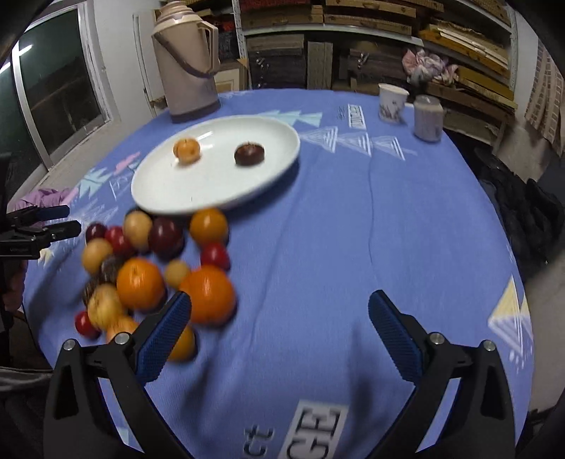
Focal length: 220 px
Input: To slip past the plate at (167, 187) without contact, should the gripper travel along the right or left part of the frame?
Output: right
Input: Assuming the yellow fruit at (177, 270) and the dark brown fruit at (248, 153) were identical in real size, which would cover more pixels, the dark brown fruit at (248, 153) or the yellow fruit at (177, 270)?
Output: the yellow fruit
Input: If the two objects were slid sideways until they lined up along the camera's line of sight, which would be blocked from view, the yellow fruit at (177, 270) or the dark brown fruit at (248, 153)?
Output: the dark brown fruit
